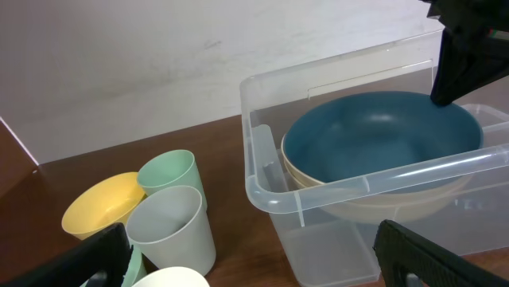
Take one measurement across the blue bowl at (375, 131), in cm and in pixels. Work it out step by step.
Real size ~ 20.6 cm
Edges: (284, 151), (465, 110)
Size in pixels = sqrt((465 - 284)**2 + (151 - 110)**2) = 186 px
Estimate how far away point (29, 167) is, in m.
0.640
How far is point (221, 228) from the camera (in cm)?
33.3
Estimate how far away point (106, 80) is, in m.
0.567
